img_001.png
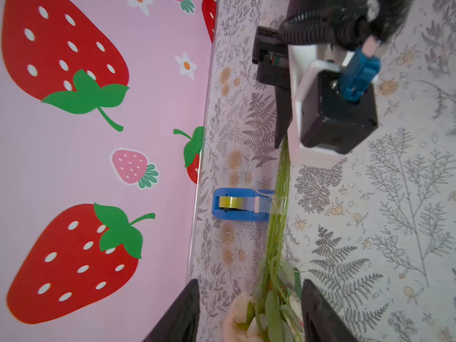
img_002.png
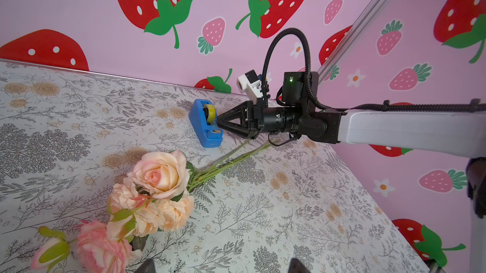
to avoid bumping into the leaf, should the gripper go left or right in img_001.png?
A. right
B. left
A.
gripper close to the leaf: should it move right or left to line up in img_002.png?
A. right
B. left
B.
